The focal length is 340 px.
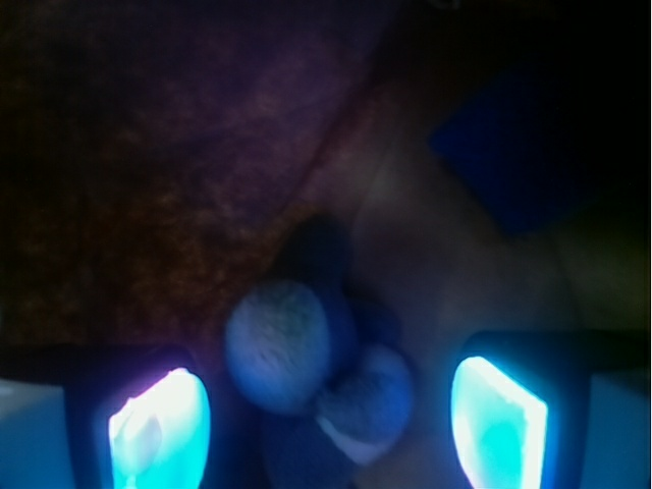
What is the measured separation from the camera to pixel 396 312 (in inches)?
4.05

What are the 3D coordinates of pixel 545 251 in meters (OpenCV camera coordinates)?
(0.061, 0.000, 0.084)

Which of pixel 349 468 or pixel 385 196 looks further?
pixel 385 196

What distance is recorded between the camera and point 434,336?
0.318 feet

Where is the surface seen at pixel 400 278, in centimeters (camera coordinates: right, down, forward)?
(2.8, 0.9, 10.3)

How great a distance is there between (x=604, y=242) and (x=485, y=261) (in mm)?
29

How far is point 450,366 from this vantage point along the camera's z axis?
0.310ft

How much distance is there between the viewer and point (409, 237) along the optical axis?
10.2cm

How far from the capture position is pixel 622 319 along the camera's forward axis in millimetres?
74

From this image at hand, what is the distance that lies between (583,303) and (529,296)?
13 millimetres

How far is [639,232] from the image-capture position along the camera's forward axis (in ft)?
0.239

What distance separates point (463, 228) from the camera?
9.4 cm

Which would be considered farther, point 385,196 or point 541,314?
point 385,196

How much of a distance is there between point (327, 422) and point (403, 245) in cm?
5.4

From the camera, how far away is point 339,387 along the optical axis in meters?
0.078

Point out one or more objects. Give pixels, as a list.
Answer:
- gray animal (306, 371)
- dark blue block (521, 154)
